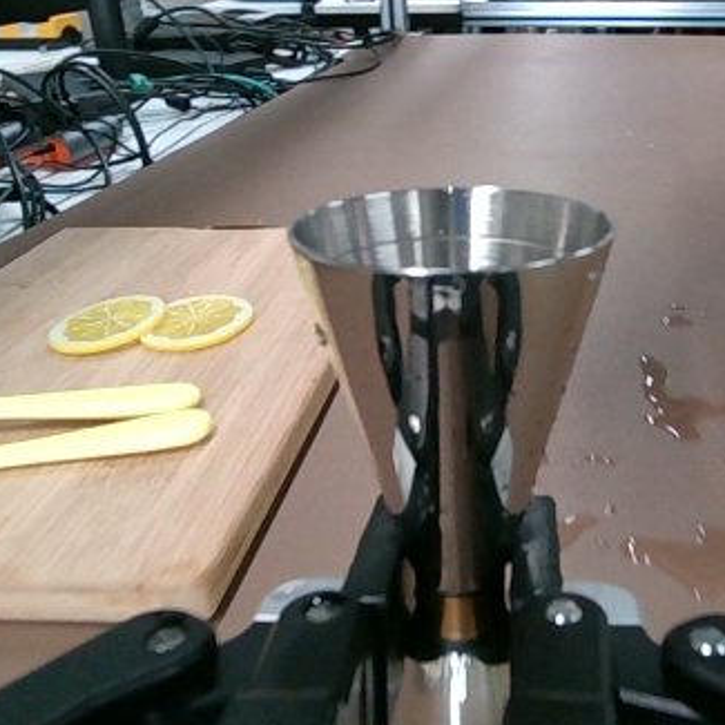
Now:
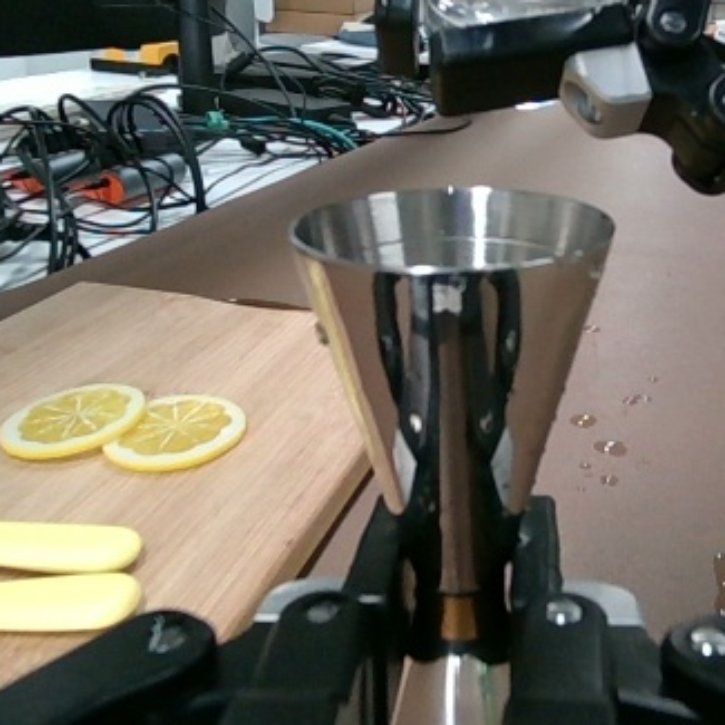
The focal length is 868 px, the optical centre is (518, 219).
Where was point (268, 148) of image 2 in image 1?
[193, 104]
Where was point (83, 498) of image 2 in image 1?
[138, 374]
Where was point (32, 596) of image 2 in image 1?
[129, 431]
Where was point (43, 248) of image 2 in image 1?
[13, 209]
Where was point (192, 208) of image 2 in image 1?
[139, 162]
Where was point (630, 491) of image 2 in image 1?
hidden
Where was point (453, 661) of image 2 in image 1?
moved
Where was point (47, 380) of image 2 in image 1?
[70, 301]
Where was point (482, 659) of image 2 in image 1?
moved
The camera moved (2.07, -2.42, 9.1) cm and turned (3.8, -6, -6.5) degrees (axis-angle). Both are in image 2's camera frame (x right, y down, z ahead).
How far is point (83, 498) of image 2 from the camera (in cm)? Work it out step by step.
Same point in image 1: (138, 374)
Lens distortion: small
With the camera's turn undone = (138, 374) rotated by (-3.8, 6, 6.5) degrees = (220, 389)
Parallax in x = 220 - 83 = 137 px
Pixels from centre = 220 - 518 = -298 px
Depth = (focal length * move right - pixels from centre * move ahead) / parallax = (868 * 2.07 - (-298) * 9.1) / 137 = (1796.76 - (-2711.8)) / 137 = 4508.56 / 137 = 32.9 cm
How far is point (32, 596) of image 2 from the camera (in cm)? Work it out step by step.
Same point in image 1: (129, 431)
Lens distortion: small
With the camera's turn undone = (129, 431) rotated by (-3.8, 6, 6.5) degrees = (204, 443)
Parallax in x = 204 - 32 = 172 px
Pixels from centre = 204 - 518 = -314 px
Depth = (focal length * move right - pixels from centre * move ahead) / parallax = (868 * 2.07 - (-314) * 9.1) / 172 = (1796.76 - (-2857.4)) / 172 = 4654.16 / 172 = 27.1 cm
